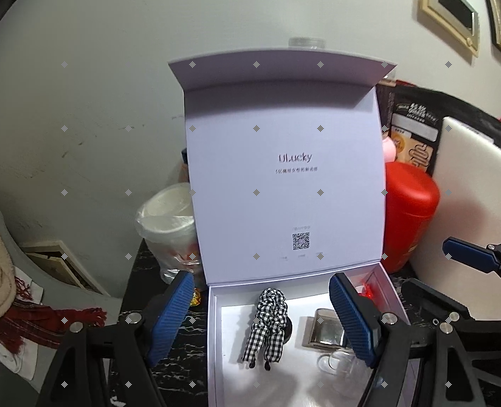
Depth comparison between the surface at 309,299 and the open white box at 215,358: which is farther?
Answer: I think the surface at 309,299.
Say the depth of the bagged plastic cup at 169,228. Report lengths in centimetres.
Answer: 22 centimeters or so.
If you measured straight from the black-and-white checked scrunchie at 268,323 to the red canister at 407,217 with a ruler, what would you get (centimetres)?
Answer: About 21 centimeters.
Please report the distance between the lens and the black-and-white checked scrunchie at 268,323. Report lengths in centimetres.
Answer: Approximately 21 centimeters.
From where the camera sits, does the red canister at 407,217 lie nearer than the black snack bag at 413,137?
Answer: Yes.
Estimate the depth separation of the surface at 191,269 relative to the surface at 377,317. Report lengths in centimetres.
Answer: I'd say 19 centimeters.
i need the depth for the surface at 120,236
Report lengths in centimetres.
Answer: That's 52 centimeters.
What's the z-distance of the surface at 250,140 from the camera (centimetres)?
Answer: That's 22 centimeters.
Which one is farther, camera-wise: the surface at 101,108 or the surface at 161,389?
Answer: That's the surface at 101,108.
